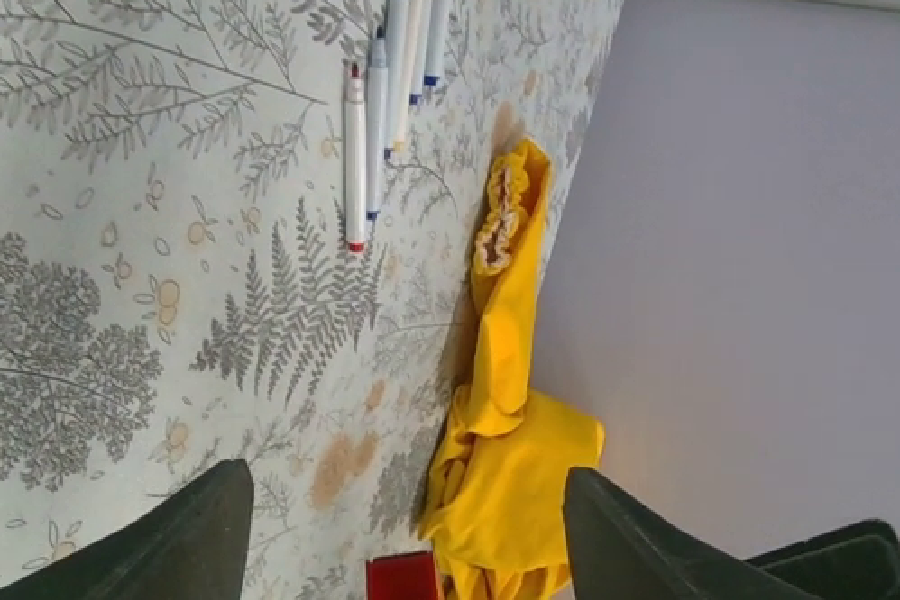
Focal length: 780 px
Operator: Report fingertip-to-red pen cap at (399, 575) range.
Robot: 18mm
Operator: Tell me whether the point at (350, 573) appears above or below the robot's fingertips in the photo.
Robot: Below
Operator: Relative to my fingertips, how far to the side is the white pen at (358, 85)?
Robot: 26mm left
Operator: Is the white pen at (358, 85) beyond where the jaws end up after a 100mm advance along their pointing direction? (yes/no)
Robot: Yes
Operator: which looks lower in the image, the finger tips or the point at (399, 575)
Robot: The point at (399, 575)
